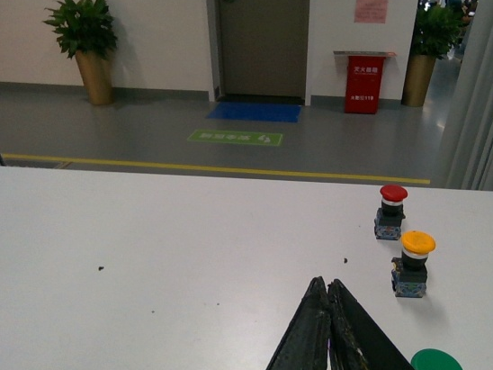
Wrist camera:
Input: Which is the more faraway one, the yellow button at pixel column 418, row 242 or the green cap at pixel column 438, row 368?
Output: The yellow button.
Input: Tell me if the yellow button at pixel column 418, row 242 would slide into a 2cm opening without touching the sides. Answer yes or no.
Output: No.
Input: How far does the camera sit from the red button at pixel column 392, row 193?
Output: Approximately 48.8cm.
